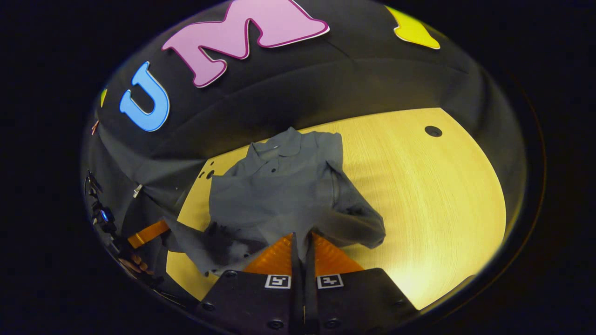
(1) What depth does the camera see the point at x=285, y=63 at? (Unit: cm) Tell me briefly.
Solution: Around 24.6 cm.
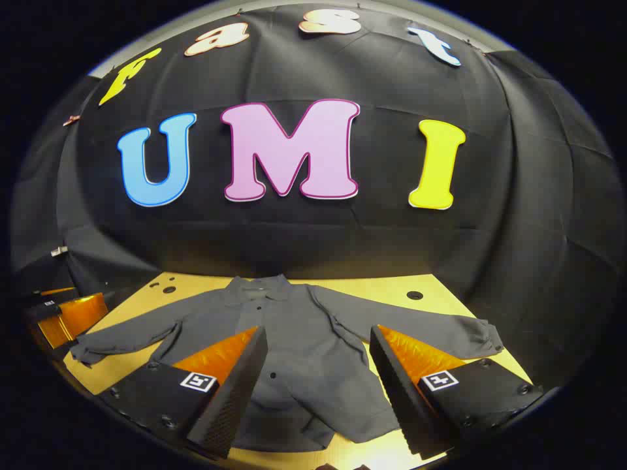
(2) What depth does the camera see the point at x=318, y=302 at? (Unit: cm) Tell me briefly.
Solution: Around 53.8 cm.
